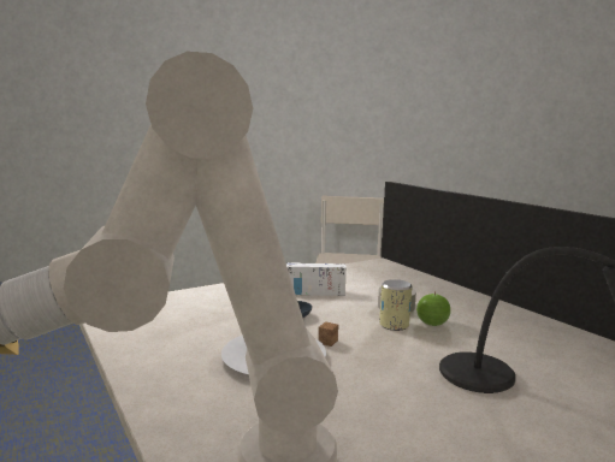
- Measure the straight-line distance from the box at <318, 278> to the can at <395, 304>. Measure in inches. Number only.
= 12.1
- What is the depth value of the block at <327, 333> (inches)? Number only.
= 42.7
- Who is nearer to the camera, the can at <395, 304> or the box at <318, 278>?
= can
- Estimate the distance between the camera and pixel <352, 266>. Measure in inches. Number only.
= 67.9
- Estimate the camera's range to pixel <116, 213>. Measure in inches. Number only.
= 22.0
